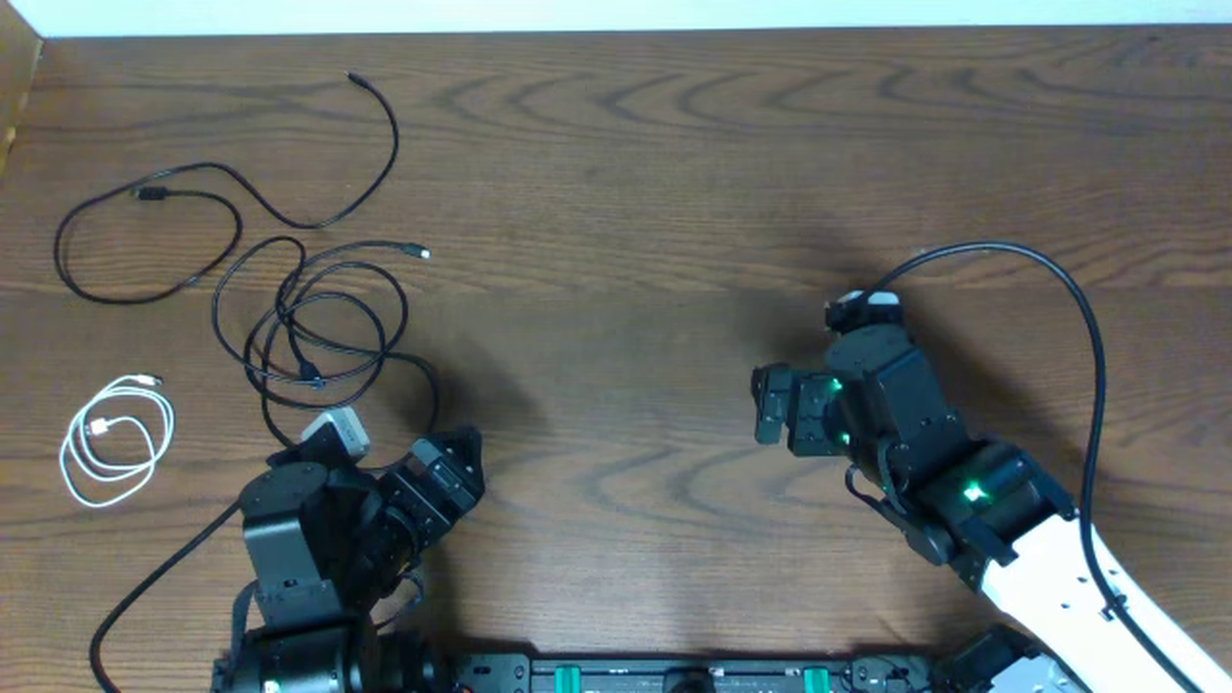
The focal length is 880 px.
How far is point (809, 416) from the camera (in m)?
0.687
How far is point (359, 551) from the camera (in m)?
0.621
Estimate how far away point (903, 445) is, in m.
0.562
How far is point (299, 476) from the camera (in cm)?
57.7
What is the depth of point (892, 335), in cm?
58.4
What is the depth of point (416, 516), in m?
0.667
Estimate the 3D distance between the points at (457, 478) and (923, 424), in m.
0.338
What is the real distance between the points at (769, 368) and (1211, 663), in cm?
34.0
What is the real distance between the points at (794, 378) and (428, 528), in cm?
30.7
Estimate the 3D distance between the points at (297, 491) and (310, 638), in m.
0.090
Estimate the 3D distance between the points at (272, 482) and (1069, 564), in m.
0.488
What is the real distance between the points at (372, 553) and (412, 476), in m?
0.064
